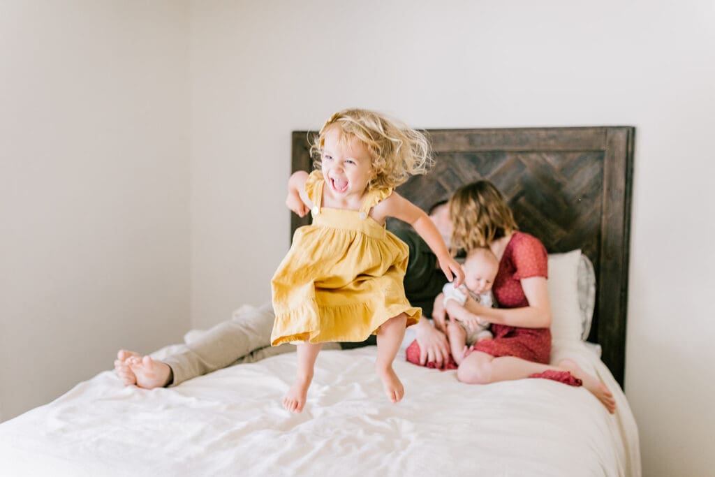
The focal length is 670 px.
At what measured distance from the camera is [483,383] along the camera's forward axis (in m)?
2.15

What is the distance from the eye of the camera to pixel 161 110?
10.5 ft

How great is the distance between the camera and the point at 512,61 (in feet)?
9.30

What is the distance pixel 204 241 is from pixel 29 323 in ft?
3.57

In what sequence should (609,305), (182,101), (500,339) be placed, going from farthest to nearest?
(182,101), (609,305), (500,339)

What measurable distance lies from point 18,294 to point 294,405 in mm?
1529

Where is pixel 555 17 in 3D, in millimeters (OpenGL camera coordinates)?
(817, 910, -2764)

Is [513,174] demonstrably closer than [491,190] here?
No

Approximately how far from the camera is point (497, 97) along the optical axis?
287 cm

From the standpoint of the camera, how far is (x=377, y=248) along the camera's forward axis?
133 centimetres

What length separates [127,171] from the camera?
2.98 metres

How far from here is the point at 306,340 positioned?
4.29ft

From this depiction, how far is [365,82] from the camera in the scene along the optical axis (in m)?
3.07

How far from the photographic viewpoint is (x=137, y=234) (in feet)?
10.0

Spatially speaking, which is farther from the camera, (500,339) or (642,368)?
(642,368)

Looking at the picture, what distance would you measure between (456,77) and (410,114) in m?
0.26

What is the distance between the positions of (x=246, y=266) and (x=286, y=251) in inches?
9.3

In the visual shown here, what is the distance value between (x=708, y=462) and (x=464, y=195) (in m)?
1.46

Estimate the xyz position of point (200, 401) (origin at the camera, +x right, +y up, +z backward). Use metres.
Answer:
(-0.44, -0.46, -1.88)

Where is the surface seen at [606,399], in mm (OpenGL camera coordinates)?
(810, -525, -2180)

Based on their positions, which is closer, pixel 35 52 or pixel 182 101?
pixel 35 52

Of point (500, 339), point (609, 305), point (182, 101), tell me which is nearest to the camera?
point (500, 339)

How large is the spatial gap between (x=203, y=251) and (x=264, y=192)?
47 cm
